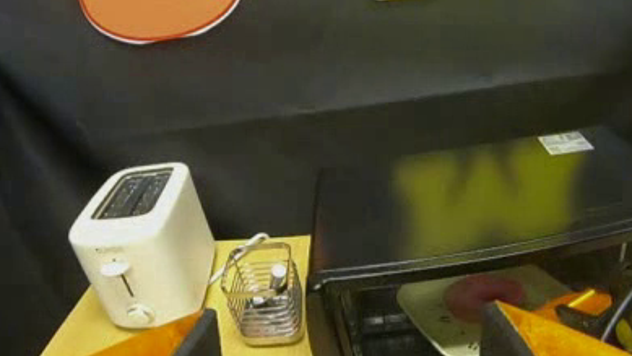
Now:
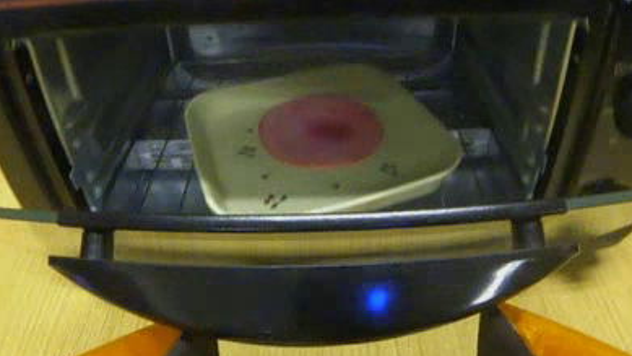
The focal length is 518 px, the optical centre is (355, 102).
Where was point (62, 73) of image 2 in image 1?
[352, 295]
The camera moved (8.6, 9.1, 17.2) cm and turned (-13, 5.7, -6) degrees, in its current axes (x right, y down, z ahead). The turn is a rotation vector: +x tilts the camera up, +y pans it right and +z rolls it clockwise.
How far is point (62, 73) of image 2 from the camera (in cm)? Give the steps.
Match in image 1: (352, 295)
Lens distortion: too large to triangulate
Depth by eye ≈ 21.8 cm
